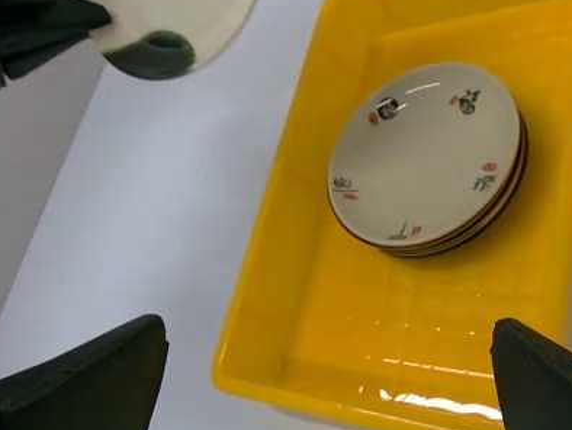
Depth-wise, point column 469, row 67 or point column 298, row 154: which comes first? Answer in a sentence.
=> Pretty sure it's point column 469, row 67.
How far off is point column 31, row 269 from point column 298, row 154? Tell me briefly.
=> ~47.9 cm
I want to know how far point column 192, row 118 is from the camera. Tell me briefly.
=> Somewhere near 70.2 cm.
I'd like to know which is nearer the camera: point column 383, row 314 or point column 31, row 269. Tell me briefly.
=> point column 383, row 314
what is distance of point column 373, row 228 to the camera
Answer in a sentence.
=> It's about 41.6 cm away.
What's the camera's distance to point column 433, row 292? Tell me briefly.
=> Approximately 40.4 cm.
